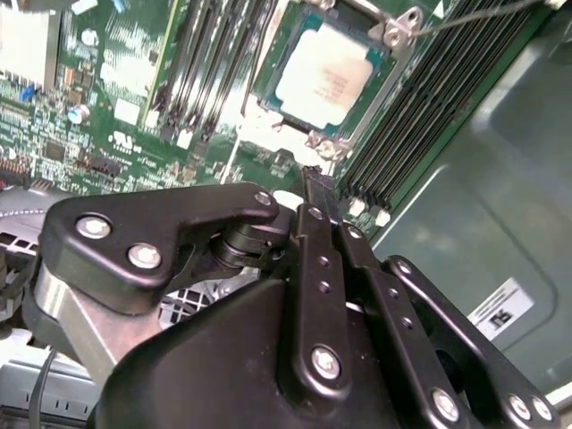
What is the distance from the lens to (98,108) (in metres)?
0.207

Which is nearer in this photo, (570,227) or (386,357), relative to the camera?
(386,357)

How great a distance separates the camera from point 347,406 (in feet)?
0.217

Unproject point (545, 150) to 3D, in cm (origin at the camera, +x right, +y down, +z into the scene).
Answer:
(12.0, -2.8, 16.1)

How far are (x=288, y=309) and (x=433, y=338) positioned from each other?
56mm

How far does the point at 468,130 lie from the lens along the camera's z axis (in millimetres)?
211

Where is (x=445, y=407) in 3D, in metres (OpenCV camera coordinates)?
(0.031, 0.037, 0.067)

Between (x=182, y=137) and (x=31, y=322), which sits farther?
(x=182, y=137)

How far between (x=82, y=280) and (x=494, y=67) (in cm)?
22.2

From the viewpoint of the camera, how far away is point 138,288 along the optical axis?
0.067 m

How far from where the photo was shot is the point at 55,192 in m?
0.255

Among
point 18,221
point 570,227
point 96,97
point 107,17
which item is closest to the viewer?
point 570,227

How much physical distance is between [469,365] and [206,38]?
0.183m

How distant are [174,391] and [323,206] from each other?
93 millimetres

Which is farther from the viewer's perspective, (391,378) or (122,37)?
(122,37)

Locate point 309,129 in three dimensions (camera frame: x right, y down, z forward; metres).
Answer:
(0.015, -0.049, 0.212)

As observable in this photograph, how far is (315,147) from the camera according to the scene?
217 mm

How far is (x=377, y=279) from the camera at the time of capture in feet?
0.331

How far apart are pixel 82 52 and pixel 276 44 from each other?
0.105 metres

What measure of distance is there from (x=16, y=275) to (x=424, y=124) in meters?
0.262

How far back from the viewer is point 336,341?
0.070 metres

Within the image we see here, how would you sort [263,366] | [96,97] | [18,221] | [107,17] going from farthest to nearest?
[18,221], [96,97], [107,17], [263,366]

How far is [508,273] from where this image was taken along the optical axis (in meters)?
0.153
